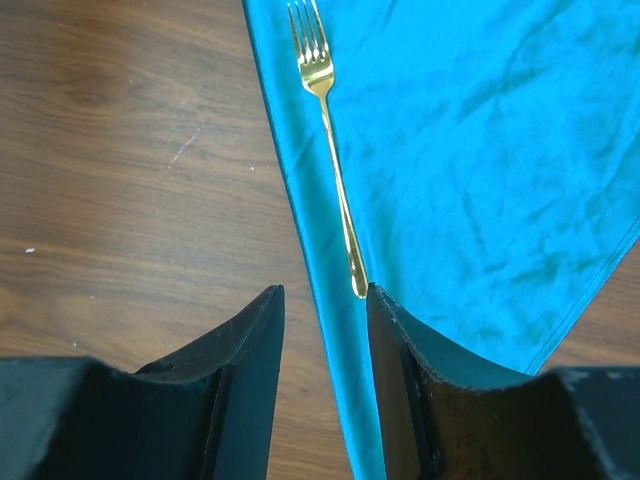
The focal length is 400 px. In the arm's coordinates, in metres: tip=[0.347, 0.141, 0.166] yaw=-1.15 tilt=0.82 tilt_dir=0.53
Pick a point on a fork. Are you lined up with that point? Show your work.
Fork: at (314, 62)
Going straight down, the gripper lands at: (349, 258)
Offset right in the image ≈ -0.026 m
Offset up in the image ≈ 0.143 m
Image right, in the arm's axes = (cos(yaw), sin(yaw)) = (cos(-1.15), sin(-1.15)) = (0.408, -0.913)
Image up, in the arm's axes = (-sin(yaw), cos(yaw)) = (0.913, 0.408)
Move = offset right * image right + offset up * image up = -0.026 * (0.408, -0.913) + 0.143 * (0.913, 0.408) = (0.120, 0.082) m
Target = tip + move = (0.347, 0.141) + (0.120, 0.082) = (0.467, 0.223) m
Length of the move = sqrt(0.120^2 + 0.082^2) = 0.145 m
Lined up (within 0.02 m)? 0.145 >= 0.02, so no
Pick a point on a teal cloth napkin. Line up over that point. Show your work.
Teal cloth napkin: at (487, 117)
Going straight down, the gripper lands at: (349, 258)
Offset right in the image ≈ 0.097 m
Offset up in the image ≈ 0.101 m
Image right, in the arm's axes = (cos(yaw), sin(yaw)) = (cos(-1.15), sin(-1.15)) = (0.408, -0.913)
Image up, in the arm's axes = (-sin(yaw), cos(yaw)) = (0.913, 0.408)
Move = offset right * image right + offset up * image up = 0.097 * (0.408, -0.913) + 0.101 * (0.913, 0.408) = (0.132, -0.047) m
Target = tip + move = (0.347, 0.141) + (0.132, -0.047) = (0.479, 0.094) m
Length of the move = sqrt(0.132^2 + (-0.047)^2) = 0.140 m
Lined up before moving (within 0.02 m)? 0.140 >= 0.02, so no
